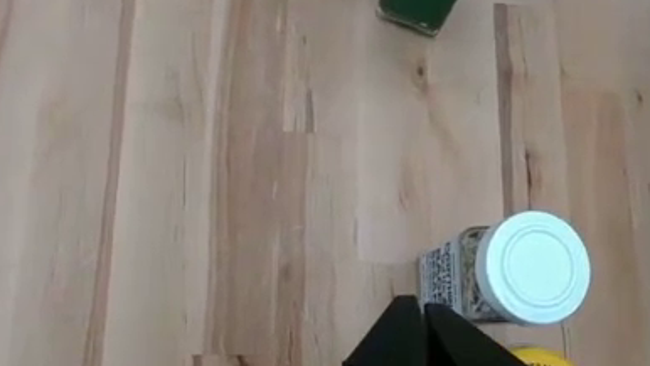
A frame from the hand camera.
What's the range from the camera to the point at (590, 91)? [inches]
Close to 13.9 inches.
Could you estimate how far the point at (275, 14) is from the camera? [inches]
Maybe 13.6 inches.
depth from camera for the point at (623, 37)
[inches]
The depth is 14.5 inches.
